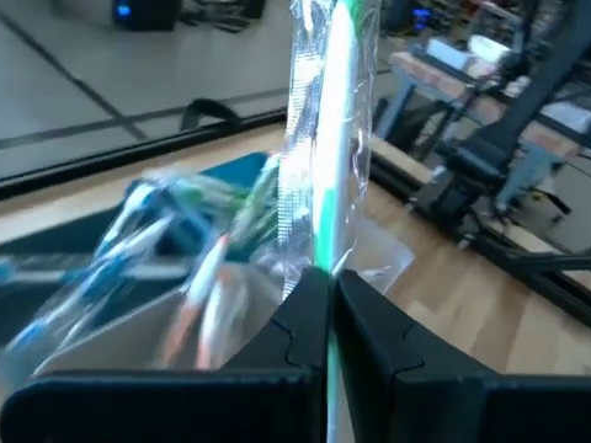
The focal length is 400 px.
Question: please estimate depth for the green toothbrush at column 325, row 135
A rough figure will do.
Answer: 0.1 m

Question: which one is more distant point column 494, row 271 or point column 225, row 95
[1] point column 494, row 271
[2] point column 225, row 95
Answer: [2] point column 225, row 95

Question: Distance of point column 392, row 275 from the lens?
[1] 0.5 m
[2] 0.8 m
Answer: [1] 0.5 m

Question: Work out how far point column 94, row 314 is from the camera's viewpoint.
[1] 0.3 m
[2] 0.2 m
[3] 0.1 m
[4] 0.6 m
Answer: [1] 0.3 m

Question: Estimate depth: point column 234, row 106.
[1] 1.4 m
[2] 2.8 m
[3] 0.4 m
[4] 0.7 m
Answer: [2] 2.8 m

Question: More than 6.5 m between the camera and point column 251, row 96?
[1] Yes
[2] No
Answer: [2] No

Question: Say the depth of point column 282, row 27.
[1] 7.2 m
[2] 11.1 m
[3] 4.7 m
[4] 17.0 m
Answer: [3] 4.7 m

Question: Compute the norm of the vector from the green toothbrush at column 325, row 135 to point column 251, row 96.
[1] 4.6 m
[2] 3.1 m
Answer: [2] 3.1 m

